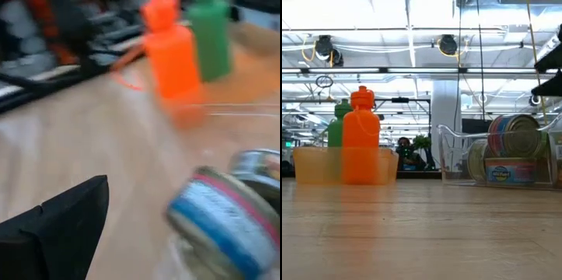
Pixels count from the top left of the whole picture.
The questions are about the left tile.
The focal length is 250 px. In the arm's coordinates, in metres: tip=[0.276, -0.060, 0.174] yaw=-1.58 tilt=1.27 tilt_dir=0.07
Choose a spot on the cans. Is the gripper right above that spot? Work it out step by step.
Cans: at (228, 214)
Where the gripper would land: (217, 257)
Offset right in the image ≈ 0.012 m
Offset up in the image ≈ 0.020 m
Image right, in the arm's axes = (cos(yaw), sin(yaw)) = (cos(-1.58), sin(-1.58)) = (-0.009, -1.000)
Image up, in the arm's axes = (-sin(yaw), cos(yaw)) = (1.000, -0.009)
Move = offset right × image right + offset up × image up = 0.012 × (-0.009, -1.000) + 0.020 × (1.000, -0.009) = (0.020, -0.012) m
Target = tip + move = (0.276, -0.060) + (0.020, -0.012) = (0.296, -0.072) m
Length of the move = √(0.020² + (-0.012)²) = 0.023 m
Lined up (within 0.02 m)? 0.023 ≥ 0.02, so no
